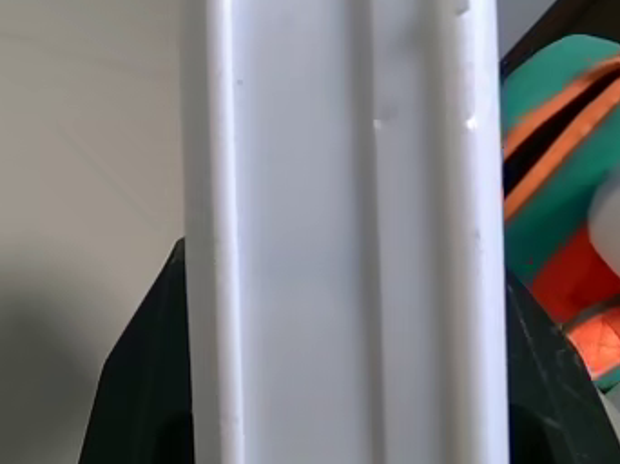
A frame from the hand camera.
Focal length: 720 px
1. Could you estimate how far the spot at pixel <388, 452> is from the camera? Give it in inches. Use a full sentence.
The image puts the spot at pixel <388, 452> at a depth of 2.8 inches.
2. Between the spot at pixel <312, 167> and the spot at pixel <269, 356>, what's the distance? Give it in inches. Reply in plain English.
Straight-line distance, the spot at pixel <312, 167> to the spot at pixel <269, 356>: 0.8 inches.
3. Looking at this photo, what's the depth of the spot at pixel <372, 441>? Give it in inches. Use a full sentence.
In this image, the depth of the spot at pixel <372, 441> is roughly 2.8 inches.
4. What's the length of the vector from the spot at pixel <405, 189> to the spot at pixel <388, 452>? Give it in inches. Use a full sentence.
In the real scene, the spot at pixel <405, 189> and the spot at pixel <388, 452> are separated by 1.0 inches, point to point.
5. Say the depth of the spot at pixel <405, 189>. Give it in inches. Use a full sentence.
In this image, the depth of the spot at pixel <405, 189> is roughly 2.9 inches.
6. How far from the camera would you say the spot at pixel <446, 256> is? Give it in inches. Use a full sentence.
The distance from the camera to the spot at pixel <446, 256> is 2.8 inches.
